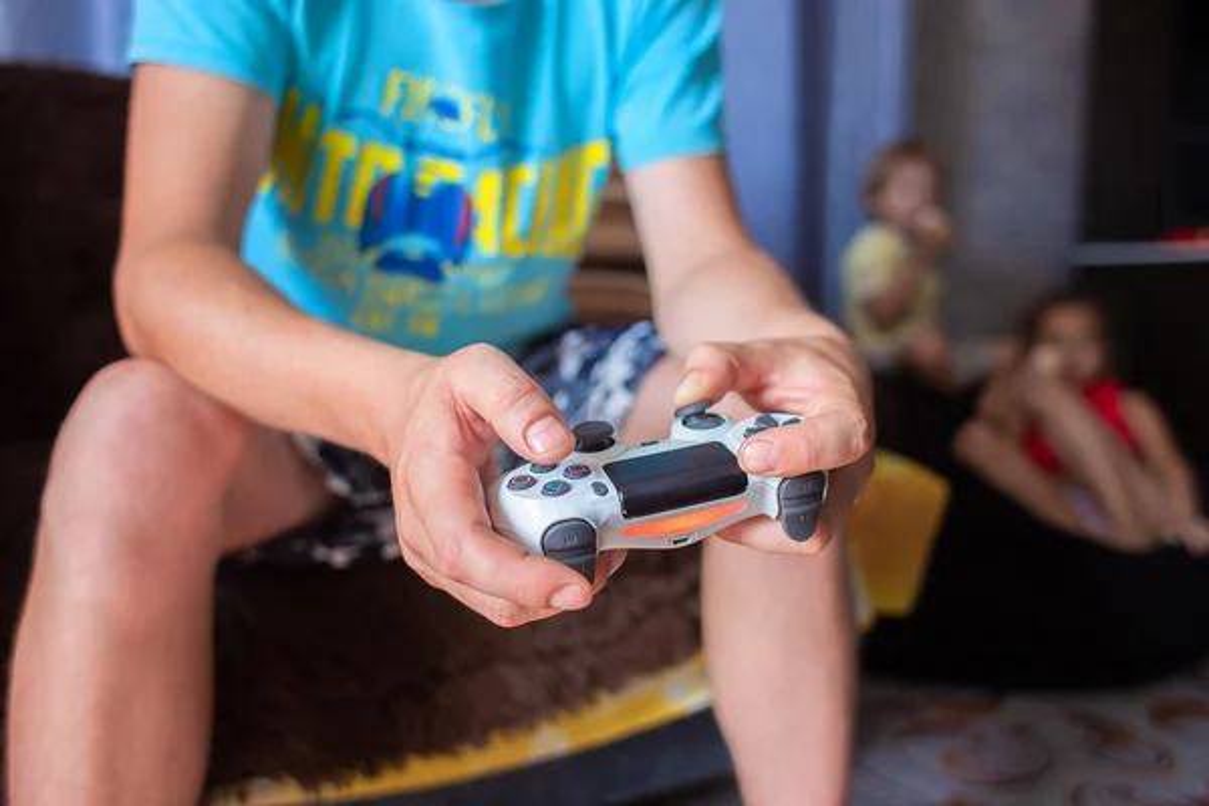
Which is nearest the camera out of the game controller @ (649, 490) and the patterned shorts @ (367, 484)?
Answer:
game controller
Give an estimate of the overall length of the game controller @ (649, 490). Use m. Just the number.
Answer:
0.152
